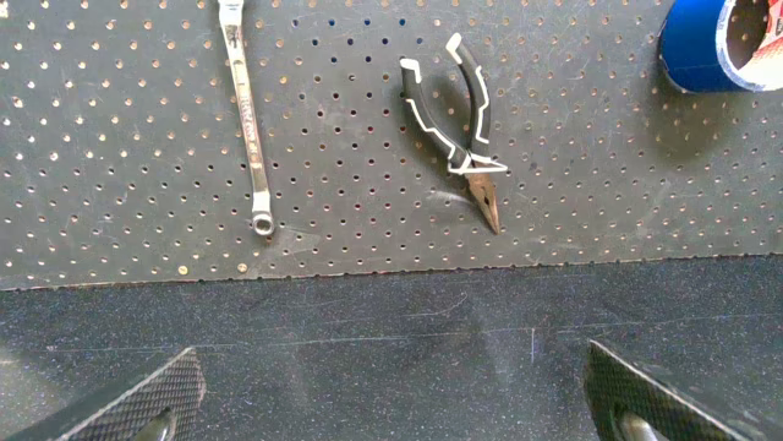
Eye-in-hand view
### Depth of the tape roll near x=722, y=43 from the viewer?
1) 0.27 meters 2) 0.15 meters 3) 0.09 meters 4) 0.05 meters
1

### Depth of the pliers near x=478, y=105 from the viewer?
1) 1.04 meters 2) 0.29 meters 3) 0.55 meters 4) 1.96 meters
2

### Depth of the wrench near x=246, y=116 from the viewer?
1) 0.30 meters 2) 0.48 meters 3) 0.77 meters
1

### Before approaching the wrench near x=246, y=116, how far must I move horizontally and vertically to be lined up?
1) left 0.12 meters, then up 0.01 meters 2) right 0.12 meters, then up 0.01 meters
1

### If I want the fingers aimed exactly at the pliers near x=478, y=105, how do I shift them without going forward?
1) left 0.06 meters, then up 0.02 meters 2) right 0.06 meters, then up 0.02 meters
2

### what's the in-plane offset to the tape roll near x=722, y=43 from the tool tip's line
1) left 0.22 meters, then down 0.06 meters 2) right 0.22 meters, then up 0.06 meters 3) left 0.22 meters, then up 0.06 meters 4) right 0.22 meters, then down 0.06 meters
2

